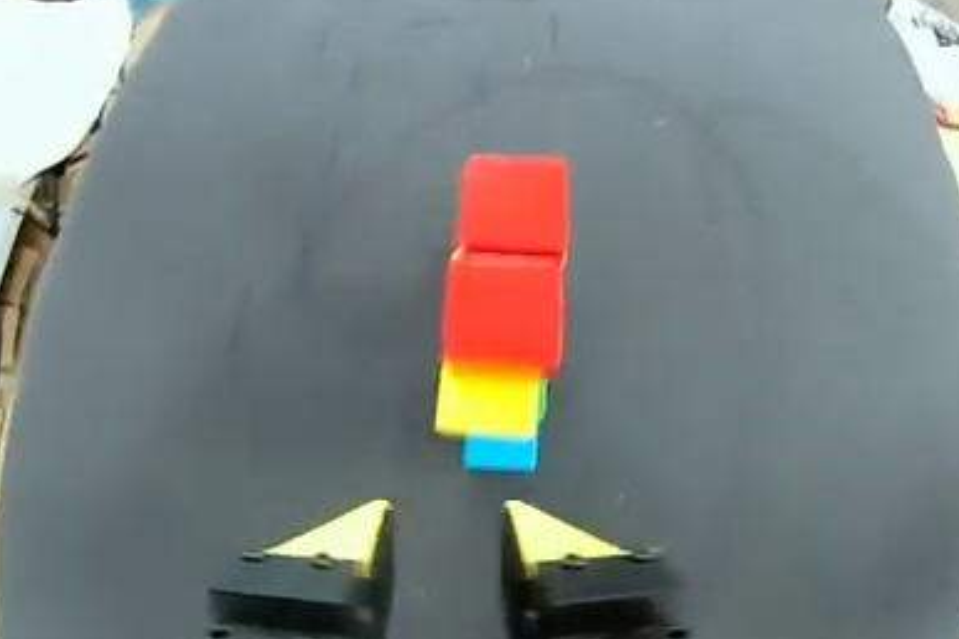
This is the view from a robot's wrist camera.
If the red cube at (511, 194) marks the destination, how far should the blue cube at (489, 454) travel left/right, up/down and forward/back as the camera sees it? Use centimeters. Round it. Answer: 0 right, 9 up and 6 back
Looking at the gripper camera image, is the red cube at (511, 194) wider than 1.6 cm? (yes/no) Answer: yes
